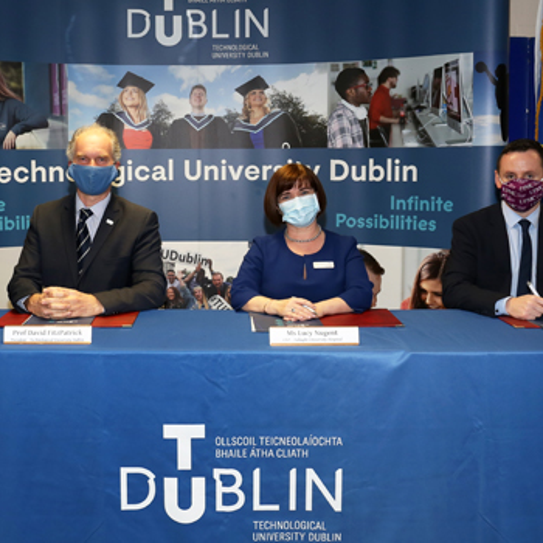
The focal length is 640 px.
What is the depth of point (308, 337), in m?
1.57
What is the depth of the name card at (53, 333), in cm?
157.9
